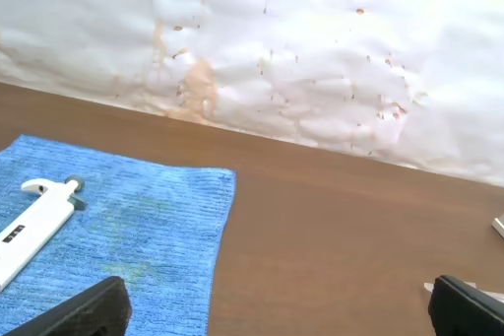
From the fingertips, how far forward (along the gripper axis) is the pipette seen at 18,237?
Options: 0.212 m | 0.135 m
0.135 m

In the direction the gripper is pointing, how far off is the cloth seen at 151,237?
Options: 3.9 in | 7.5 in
7.5 in

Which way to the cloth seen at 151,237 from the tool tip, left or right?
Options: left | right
left

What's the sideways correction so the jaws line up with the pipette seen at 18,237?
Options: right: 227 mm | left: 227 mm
left: 227 mm

